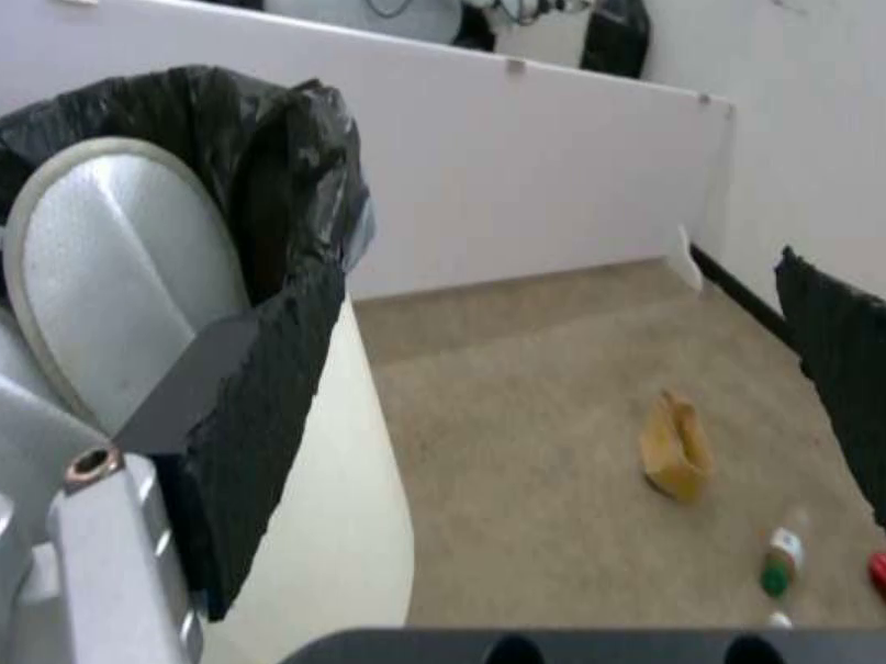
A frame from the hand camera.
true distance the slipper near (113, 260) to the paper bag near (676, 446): 0.875 meters
